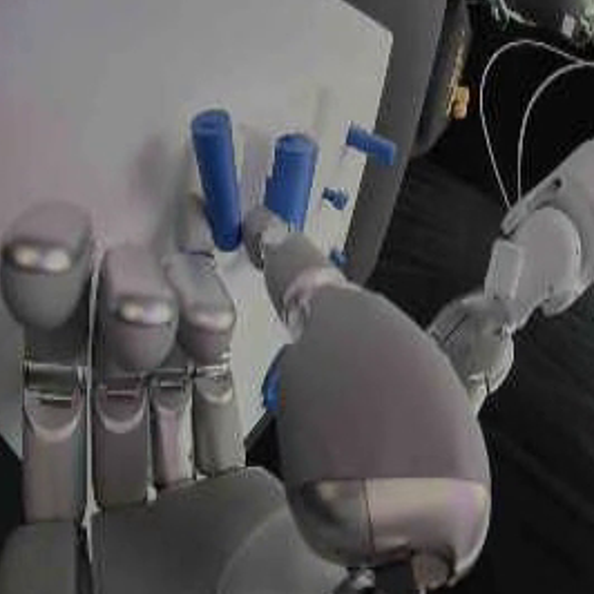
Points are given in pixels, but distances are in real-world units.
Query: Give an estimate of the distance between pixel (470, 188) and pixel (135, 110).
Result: In the real scene, pixel (470, 188) and pixel (135, 110) are separated by 3.042m, point to point.
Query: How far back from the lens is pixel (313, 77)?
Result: The picture puts pixel (313, 77) at a depth of 0.172m.
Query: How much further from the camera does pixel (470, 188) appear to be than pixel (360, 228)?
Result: Along the optical axis, pixel (470, 188) is offset behind pixel (360, 228) by 2.038m.
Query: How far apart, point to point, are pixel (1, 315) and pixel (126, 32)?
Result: Between pixel (1, 315) and pixel (126, 32), the distance is 0.088m.
